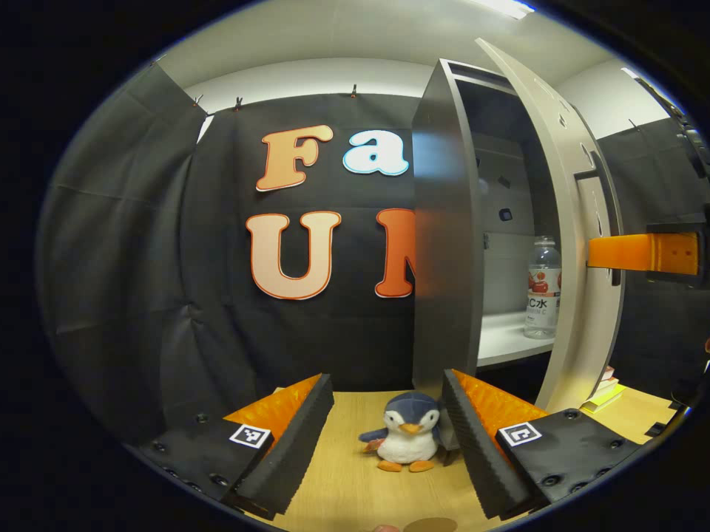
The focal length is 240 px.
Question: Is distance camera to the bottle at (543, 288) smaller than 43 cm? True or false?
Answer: true

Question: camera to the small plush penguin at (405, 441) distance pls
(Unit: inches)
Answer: 12.3 in

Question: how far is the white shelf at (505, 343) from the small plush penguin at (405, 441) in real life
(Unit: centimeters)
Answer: 27.3 cm

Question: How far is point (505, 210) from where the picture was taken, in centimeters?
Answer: 55.1 cm

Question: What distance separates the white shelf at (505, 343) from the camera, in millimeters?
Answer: 304 mm

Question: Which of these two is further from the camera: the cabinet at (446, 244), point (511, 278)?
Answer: point (511, 278)

